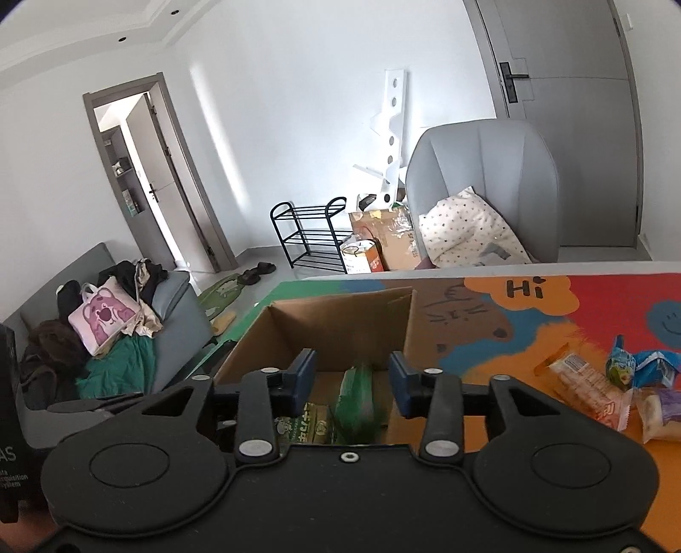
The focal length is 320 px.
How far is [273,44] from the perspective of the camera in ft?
5.648

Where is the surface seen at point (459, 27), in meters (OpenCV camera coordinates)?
(0.594, -1.377, 1.233)

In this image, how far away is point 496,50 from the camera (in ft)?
4.009

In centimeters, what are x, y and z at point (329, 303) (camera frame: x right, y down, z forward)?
(-1.9, 2.1, 29.8)

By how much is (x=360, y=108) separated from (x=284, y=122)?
61.8cm

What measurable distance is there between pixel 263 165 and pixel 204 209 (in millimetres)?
754

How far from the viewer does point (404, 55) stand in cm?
146.8

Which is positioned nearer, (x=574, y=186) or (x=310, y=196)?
(x=574, y=186)

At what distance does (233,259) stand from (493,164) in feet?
8.478

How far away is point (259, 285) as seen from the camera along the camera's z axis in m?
2.419

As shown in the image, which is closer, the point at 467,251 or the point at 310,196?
the point at 467,251

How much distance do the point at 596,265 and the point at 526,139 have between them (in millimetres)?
565

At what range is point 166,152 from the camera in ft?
8.007

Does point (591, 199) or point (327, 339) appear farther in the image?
point (591, 199)

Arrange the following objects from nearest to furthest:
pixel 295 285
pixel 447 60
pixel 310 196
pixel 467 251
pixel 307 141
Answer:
pixel 295 285 < pixel 467 251 < pixel 447 60 < pixel 307 141 < pixel 310 196

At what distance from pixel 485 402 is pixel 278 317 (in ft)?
0.864

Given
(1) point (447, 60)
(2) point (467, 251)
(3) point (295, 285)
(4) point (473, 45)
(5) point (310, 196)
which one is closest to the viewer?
(3) point (295, 285)

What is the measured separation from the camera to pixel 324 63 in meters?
1.683

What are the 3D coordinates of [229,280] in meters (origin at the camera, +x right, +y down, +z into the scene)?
(-1.073, -0.007, 2.691)

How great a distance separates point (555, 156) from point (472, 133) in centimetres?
95.5

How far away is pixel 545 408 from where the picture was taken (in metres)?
0.069

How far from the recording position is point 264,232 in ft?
9.145

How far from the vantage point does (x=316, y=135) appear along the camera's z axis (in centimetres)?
201.4
